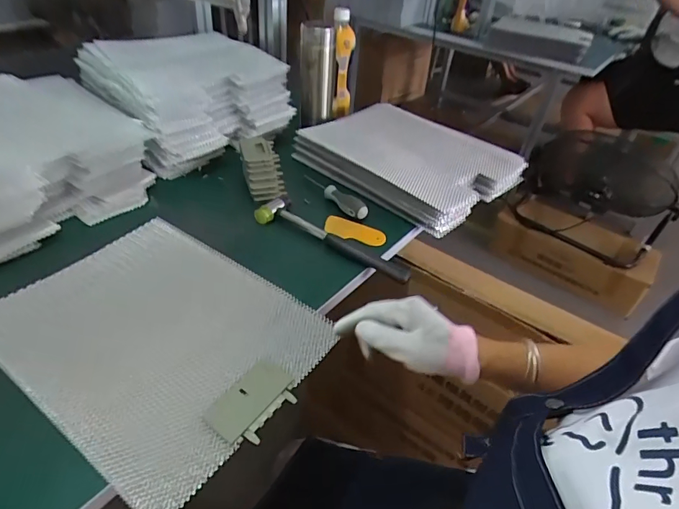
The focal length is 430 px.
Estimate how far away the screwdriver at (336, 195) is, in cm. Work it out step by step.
Edges: (304, 176), (368, 210)
Real span parallel to the image plane ≈ 11.9 cm
Apparent span = √((368 − 304)² + (210 − 176)²) = 72 px
Depth = focal length × real span ÷ apparent span = 430 × 11.9 ÷ 72 = 71.1 cm
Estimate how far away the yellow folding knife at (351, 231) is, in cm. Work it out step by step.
Edges: (324, 222), (386, 242)
Real span parallel to the image plane ≈ 9.7 cm
Apparent span = √((386 − 324)² + (242 − 222)²) = 65 px
Depth = focal length × real span ÷ apparent span = 430 × 9.7 ÷ 65 = 64.2 cm
